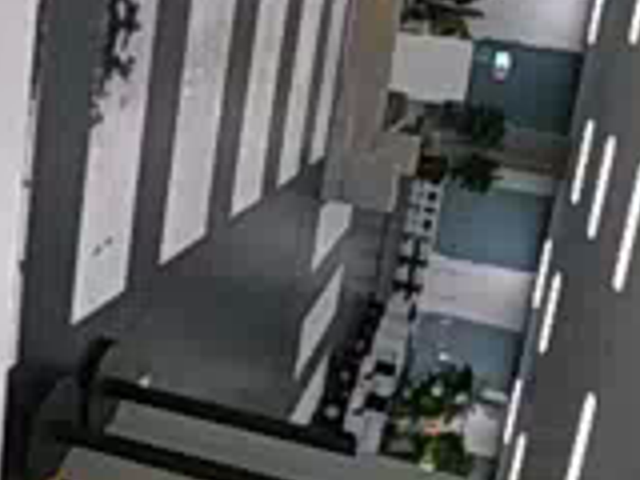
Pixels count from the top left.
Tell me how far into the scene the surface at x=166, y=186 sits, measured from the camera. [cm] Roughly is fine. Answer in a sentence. The surface at x=166, y=186 lies at roughly 323 centimetres from the camera.
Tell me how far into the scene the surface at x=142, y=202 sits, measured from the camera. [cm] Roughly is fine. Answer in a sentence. The surface at x=142, y=202 lies at roughly 301 centimetres from the camera.
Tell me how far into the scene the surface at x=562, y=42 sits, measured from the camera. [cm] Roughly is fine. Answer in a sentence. The surface at x=562, y=42 lies at roughly 1348 centimetres from the camera.
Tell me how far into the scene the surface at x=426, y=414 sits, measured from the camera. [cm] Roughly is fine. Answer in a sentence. The surface at x=426, y=414 lies at roughly 1080 centimetres from the camera.
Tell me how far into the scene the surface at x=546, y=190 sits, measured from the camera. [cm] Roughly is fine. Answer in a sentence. The surface at x=546, y=190 lies at roughly 1389 centimetres from the camera.
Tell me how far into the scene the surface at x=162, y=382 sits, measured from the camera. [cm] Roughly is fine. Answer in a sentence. The surface at x=162, y=382 lies at roughly 367 centimetres from the camera.
